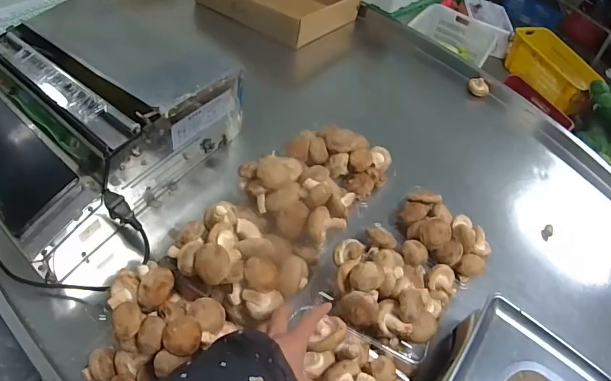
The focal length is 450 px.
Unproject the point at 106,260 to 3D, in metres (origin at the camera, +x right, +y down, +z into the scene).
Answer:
(-0.315, 0.102, 0.647)

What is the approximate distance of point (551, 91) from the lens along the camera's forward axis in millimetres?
2534

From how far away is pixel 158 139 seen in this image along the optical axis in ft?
2.053

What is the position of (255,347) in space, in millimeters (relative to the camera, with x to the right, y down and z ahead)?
(-42, 131, 354)

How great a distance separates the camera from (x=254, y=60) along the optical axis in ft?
3.688

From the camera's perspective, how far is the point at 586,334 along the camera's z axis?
0.651m

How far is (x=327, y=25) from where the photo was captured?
1.052 m

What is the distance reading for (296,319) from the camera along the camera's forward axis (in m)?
0.493

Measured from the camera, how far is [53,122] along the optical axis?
628 millimetres

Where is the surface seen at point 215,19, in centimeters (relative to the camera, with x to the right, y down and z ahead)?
(-23.9, -47.9, 114.5)

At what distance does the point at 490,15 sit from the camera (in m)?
2.799

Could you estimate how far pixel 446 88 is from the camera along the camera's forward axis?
1.067 m
